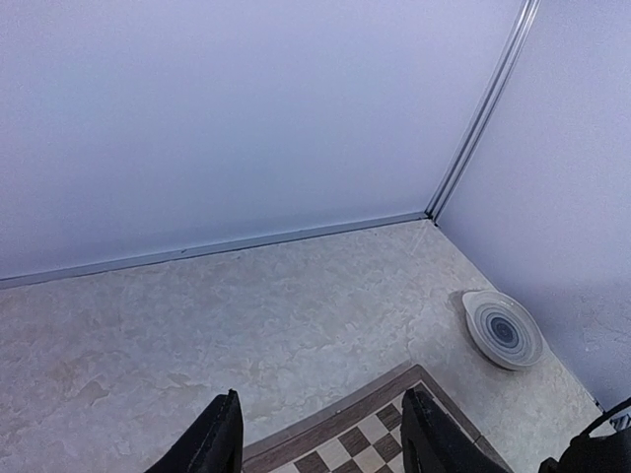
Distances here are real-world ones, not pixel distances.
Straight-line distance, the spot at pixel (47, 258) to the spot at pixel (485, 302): 79.0 cm.
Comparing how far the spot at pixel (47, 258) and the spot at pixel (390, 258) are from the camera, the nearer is the spot at pixel (47, 258).
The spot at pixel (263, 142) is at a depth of 51.5 cm.
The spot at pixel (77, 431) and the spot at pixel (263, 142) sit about 46.8 cm from each other.
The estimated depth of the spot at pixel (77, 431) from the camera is 28.2 cm.
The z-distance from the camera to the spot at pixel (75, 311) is 39.4 cm.
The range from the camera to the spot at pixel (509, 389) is 49.2 cm.
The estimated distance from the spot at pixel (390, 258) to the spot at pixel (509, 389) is 34.1 cm.
